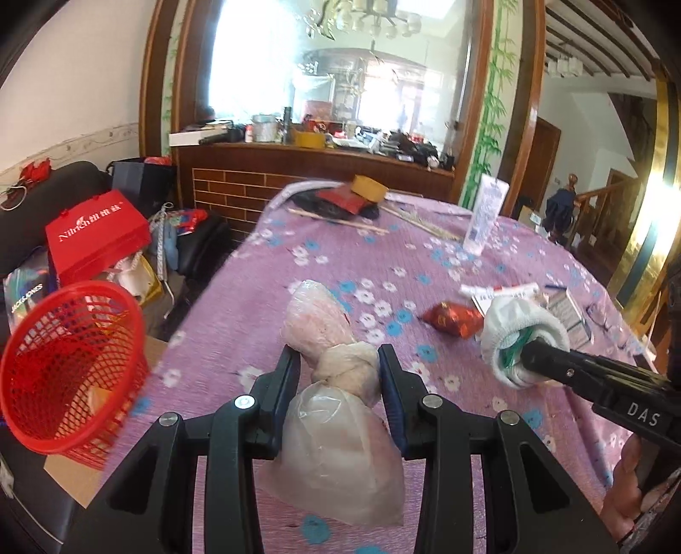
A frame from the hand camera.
How far is the knotted plastic bag near x=336, y=341 from me, looking through this camera? Roughly is fine. -> 10 centimetres
Can you estimate how far the spot at pixel x=234, y=318 is from the counter near x=425, y=239? Roughly is fine. -> 39 centimetres
I need to know which is nearer the camera, the spot at pixel x=325, y=201 or the spot at pixel x=368, y=371. -> The spot at pixel x=368, y=371
